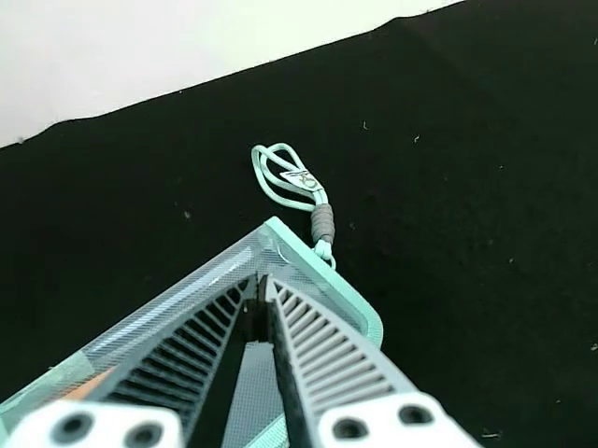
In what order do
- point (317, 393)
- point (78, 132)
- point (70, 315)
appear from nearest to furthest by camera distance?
point (317, 393) < point (70, 315) < point (78, 132)

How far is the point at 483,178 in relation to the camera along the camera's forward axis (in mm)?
320

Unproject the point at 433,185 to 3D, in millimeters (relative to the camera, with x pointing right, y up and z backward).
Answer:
(109, 24, -321)

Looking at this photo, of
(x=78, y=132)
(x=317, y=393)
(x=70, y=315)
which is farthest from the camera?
(x=78, y=132)

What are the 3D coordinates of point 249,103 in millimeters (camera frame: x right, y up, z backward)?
(-37, 106, -393)

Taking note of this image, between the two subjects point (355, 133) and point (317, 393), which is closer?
point (317, 393)

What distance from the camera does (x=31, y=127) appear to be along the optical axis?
436mm

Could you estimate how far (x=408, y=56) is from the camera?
1.338 feet

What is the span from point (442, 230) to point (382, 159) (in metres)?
0.076

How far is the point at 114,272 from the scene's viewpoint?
11.88 inches

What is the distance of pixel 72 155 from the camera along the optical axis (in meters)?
0.374

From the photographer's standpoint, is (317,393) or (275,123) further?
(275,123)

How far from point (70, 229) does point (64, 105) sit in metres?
0.180

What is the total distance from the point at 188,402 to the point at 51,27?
17.00 inches

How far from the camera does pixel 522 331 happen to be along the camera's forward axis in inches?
10.23

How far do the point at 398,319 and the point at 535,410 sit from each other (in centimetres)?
8.7

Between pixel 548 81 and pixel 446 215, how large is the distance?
17.4cm

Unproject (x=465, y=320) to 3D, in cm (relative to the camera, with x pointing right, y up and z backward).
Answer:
(11.1, -6.4, -26.7)

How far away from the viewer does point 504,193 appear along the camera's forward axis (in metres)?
0.311

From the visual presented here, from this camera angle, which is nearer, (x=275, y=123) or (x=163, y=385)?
(x=163, y=385)

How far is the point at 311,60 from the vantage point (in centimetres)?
42.2

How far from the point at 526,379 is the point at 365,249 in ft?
0.399

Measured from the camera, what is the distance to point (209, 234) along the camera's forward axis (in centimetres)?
31.4
